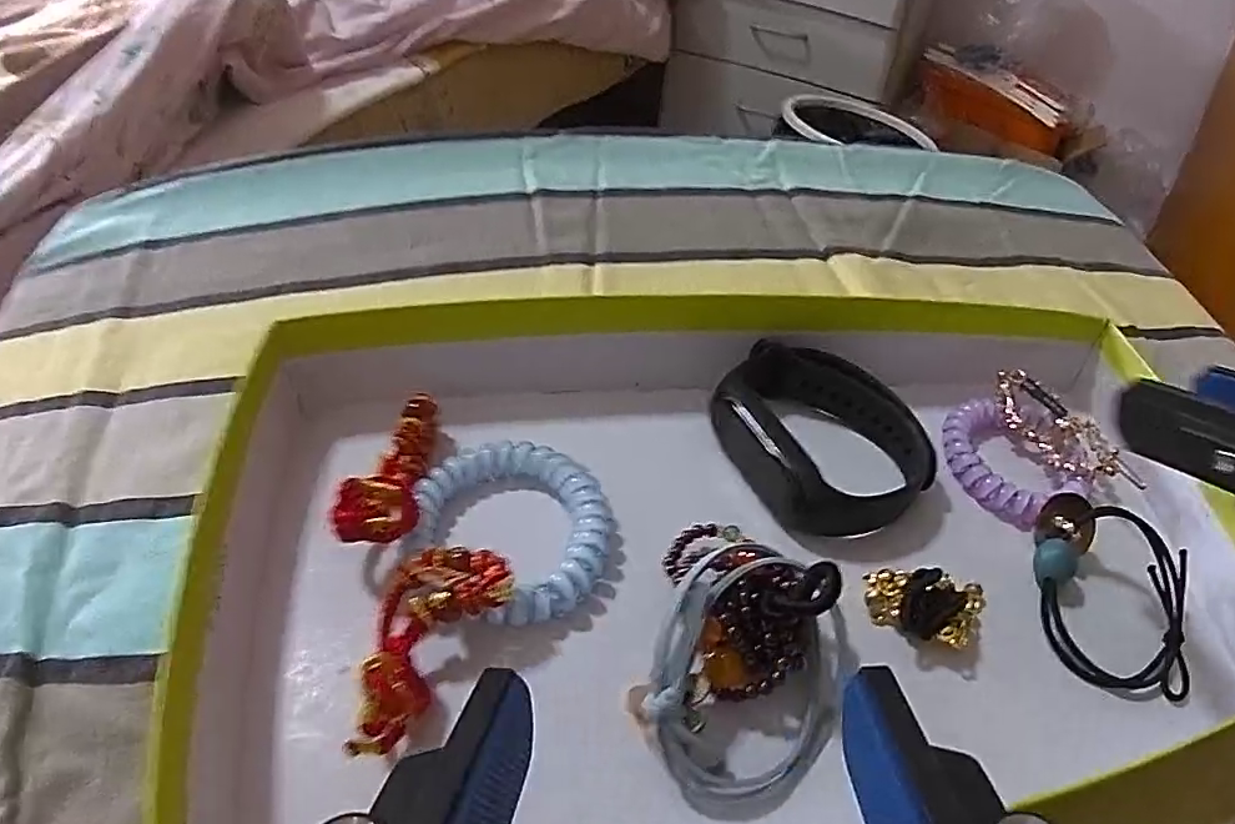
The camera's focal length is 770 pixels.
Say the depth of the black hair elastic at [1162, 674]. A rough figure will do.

Maybe 18 centimeters.

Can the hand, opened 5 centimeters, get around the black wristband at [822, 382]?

No.

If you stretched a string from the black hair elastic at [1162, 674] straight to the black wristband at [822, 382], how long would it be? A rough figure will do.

Estimated: 13 centimeters.

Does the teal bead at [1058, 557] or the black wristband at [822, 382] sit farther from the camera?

The farther one is the black wristband.

